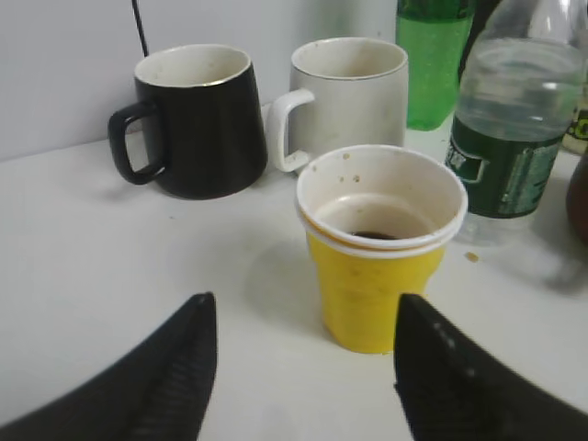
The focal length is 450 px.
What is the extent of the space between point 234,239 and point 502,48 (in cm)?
18.7

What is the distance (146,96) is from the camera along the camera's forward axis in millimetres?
295

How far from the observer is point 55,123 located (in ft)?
1.267

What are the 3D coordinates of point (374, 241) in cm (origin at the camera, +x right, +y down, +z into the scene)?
(3.1, 1.4, 17.5)

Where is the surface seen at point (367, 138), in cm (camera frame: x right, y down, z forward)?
(5.0, -4.5, 30.9)

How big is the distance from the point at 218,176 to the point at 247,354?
5.39 inches

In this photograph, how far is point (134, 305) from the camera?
0.830 ft

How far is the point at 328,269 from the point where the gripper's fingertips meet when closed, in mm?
75

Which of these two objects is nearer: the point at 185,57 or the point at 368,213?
the point at 368,213

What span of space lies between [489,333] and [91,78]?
351 millimetres

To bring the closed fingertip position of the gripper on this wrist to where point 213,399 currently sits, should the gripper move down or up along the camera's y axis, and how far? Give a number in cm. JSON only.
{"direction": "down", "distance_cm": 5.3}

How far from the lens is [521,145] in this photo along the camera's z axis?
23.8 cm

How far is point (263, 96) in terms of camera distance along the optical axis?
467mm

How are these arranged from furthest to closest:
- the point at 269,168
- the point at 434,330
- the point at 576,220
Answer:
the point at 269,168, the point at 576,220, the point at 434,330

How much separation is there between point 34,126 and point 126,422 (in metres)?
0.382

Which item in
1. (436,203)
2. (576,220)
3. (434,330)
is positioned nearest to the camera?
(434,330)

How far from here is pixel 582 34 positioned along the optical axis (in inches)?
8.61

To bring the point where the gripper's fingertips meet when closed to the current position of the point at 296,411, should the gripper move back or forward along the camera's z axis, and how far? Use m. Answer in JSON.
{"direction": "forward", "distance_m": 0.082}

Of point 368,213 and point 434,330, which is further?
point 368,213

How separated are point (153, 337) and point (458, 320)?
0.190m

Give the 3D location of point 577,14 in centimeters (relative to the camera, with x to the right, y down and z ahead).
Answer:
(13.4, -9.0, 21.4)

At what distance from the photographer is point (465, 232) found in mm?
282

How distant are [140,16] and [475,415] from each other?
0.388 metres

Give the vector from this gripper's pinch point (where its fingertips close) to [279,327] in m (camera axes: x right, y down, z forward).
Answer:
(-0.010, 0.029, 0.118)

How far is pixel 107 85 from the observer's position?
388 millimetres

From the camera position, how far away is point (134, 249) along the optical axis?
11.43 inches

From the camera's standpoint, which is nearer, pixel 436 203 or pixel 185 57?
pixel 436 203
